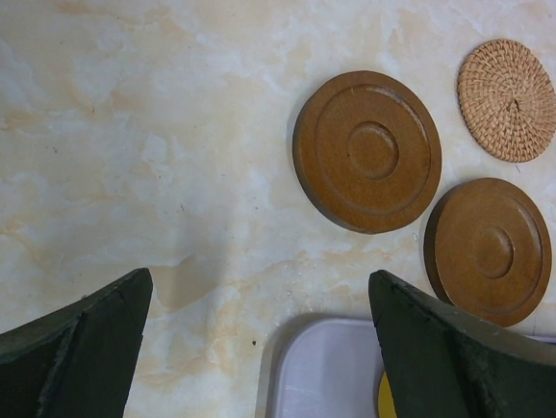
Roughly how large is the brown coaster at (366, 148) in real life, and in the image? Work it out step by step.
Physical span ≈ 10.8 cm
Edge pixels: (350, 72), (382, 232)
Apparent span = √((382 - 350)² + (232 - 72)²) = 163 px
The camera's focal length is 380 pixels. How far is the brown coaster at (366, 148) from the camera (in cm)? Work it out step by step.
Depth = focal length × physical span / apparent span = 380 × 10.8 / 163 = 25.2 cm
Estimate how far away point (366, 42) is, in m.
0.267
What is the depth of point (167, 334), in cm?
21.4
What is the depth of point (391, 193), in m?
0.253
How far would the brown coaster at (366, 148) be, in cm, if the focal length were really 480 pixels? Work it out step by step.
Depth = focal length × physical span / apparent span = 480 × 10.8 / 163 = 31.8 cm
